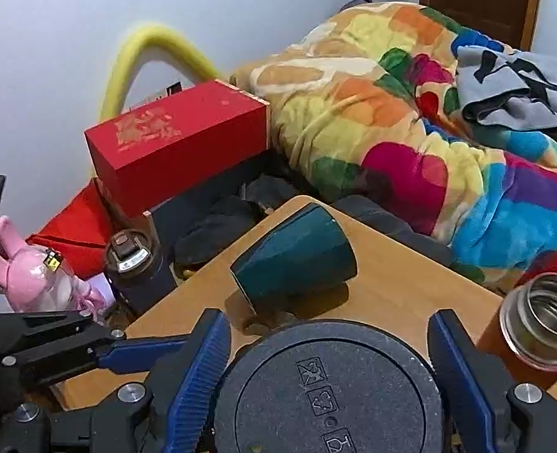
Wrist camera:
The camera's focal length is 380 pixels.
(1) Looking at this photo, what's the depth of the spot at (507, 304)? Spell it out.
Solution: Eighteen centimetres.
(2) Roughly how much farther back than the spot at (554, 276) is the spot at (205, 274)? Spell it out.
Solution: Twenty centimetres.
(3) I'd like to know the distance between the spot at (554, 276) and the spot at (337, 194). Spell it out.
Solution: Forty-three centimetres.
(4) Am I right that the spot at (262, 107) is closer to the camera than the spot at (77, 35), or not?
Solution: Yes.
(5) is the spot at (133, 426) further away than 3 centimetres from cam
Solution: Yes.
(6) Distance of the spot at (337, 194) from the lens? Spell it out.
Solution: Fifty-nine centimetres.
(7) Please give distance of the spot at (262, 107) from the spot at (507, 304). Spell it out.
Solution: Fifty-one centimetres.
